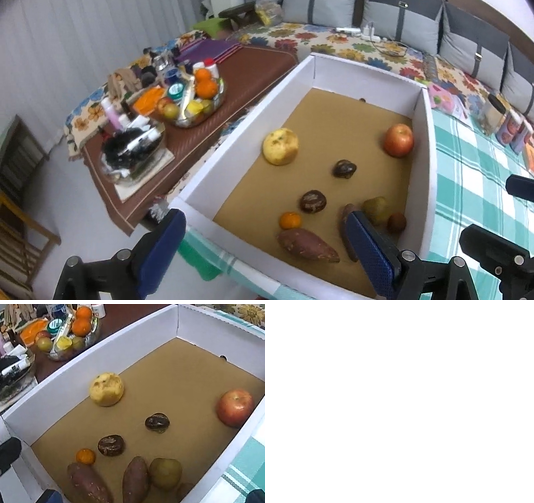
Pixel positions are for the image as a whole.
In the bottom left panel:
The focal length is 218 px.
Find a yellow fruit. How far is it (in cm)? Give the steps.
Position in the image: (107, 389)
Edge pixels: (89, 389), (124, 389)
Size in the image = 124 - 89 = 35 px
Physical size ≈ 6.6 cm
Depth = focal length × physical size / size in the image = 218 × 6.6 / 35 = 41.1 cm
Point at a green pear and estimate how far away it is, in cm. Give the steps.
Position in the image: (165, 473)
Edge pixels: (149, 475), (182, 475)
Size in the image = 182 - 149 = 33 px
Physical size ≈ 4.7 cm
Depth = focal length × physical size / size in the image = 218 × 4.7 / 33 = 31.0 cm
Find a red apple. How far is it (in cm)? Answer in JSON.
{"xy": [235, 407], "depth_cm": 33.7}
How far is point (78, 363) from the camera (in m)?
0.36
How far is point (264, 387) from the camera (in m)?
0.42
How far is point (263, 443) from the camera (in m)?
0.35
